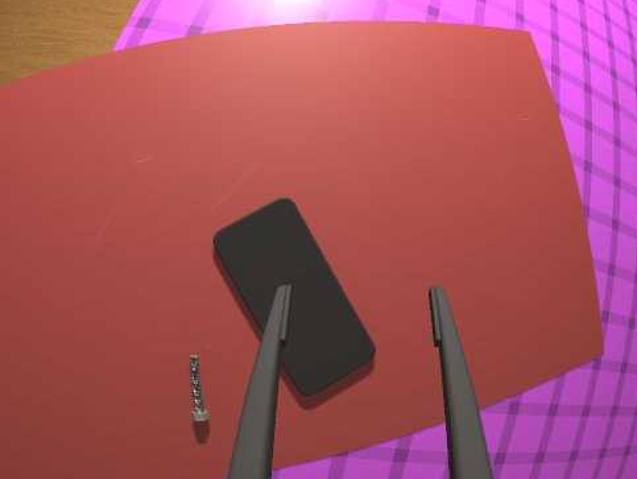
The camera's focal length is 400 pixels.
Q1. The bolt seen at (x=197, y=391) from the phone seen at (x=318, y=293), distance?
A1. Straight line: 12.8 cm.

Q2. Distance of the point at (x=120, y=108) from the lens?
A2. 32.2 cm.

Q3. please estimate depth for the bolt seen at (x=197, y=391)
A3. 29.8 cm, roughly.

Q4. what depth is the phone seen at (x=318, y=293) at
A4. Around 32.1 cm.

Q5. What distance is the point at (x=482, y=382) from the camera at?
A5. Depth: 34.2 cm.

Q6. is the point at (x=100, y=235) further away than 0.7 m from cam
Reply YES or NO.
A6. NO

